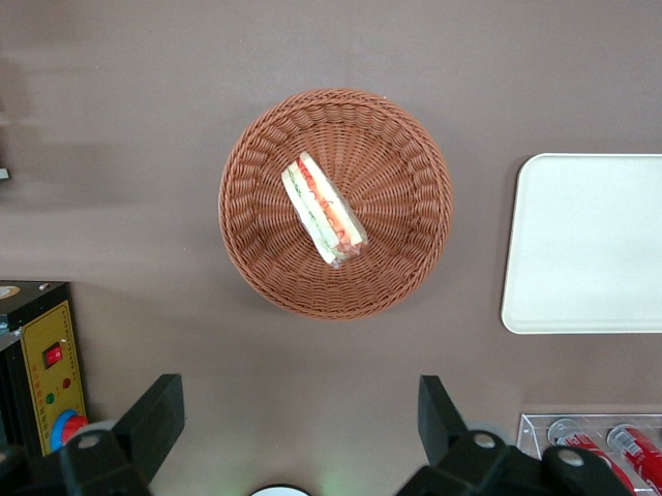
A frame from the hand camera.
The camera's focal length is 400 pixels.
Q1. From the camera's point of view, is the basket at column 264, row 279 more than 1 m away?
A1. no

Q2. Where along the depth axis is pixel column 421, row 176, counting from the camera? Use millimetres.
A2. 518 mm

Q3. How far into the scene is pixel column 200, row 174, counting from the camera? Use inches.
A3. 21.4 in

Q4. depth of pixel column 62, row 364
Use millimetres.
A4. 557 mm

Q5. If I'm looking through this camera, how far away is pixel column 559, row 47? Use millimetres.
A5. 509 mm

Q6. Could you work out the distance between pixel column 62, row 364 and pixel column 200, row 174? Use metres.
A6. 0.329 m

